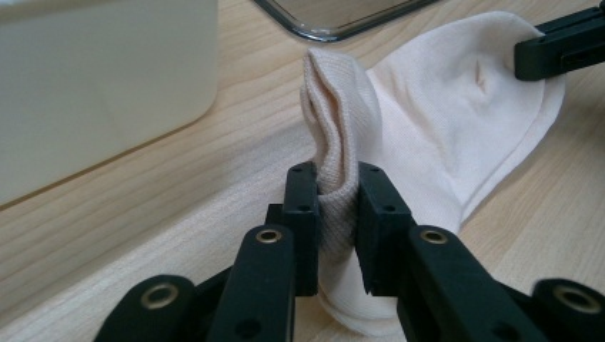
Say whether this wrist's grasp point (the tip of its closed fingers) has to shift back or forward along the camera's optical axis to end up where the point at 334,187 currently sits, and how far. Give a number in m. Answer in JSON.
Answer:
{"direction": "back", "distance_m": 0.019}

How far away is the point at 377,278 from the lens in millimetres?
76

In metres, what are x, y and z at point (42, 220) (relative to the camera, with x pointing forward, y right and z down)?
(0.121, -0.103, 0.019)

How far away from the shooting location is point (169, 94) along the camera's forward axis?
12.9 cm

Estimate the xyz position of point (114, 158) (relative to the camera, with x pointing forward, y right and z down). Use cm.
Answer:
(13.9, -8.5, -0.6)

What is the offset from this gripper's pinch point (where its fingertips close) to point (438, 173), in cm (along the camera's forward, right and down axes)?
(2.8, 5.3, -0.7)

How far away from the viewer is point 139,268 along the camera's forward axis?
0.388 ft

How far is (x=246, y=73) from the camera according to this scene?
0.182 metres

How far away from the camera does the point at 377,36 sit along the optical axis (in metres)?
0.226

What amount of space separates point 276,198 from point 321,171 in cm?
5.3

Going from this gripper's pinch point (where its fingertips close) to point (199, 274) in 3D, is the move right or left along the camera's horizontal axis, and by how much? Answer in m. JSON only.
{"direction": "left", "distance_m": 0.050}

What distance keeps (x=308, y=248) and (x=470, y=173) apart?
11.2 centimetres

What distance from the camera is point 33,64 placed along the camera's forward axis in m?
0.085

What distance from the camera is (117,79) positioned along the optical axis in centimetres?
10.7

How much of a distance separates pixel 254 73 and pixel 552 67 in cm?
16.5

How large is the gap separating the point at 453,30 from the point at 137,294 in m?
0.177

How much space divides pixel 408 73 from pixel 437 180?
53 mm

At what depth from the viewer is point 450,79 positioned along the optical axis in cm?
16.4

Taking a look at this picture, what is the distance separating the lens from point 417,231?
72 mm

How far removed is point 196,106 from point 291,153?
5.1cm

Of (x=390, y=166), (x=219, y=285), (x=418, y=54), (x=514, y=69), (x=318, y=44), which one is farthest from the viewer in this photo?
(x=318, y=44)

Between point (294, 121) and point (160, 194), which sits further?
point (294, 121)

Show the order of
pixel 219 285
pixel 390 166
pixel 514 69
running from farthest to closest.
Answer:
pixel 514 69 → pixel 390 166 → pixel 219 285

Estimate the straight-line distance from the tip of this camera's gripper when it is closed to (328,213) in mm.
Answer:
23

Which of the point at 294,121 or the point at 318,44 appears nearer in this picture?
the point at 294,121

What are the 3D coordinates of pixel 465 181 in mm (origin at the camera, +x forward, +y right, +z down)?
(149, 79, 5)

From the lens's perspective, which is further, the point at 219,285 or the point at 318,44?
the point at 318,44
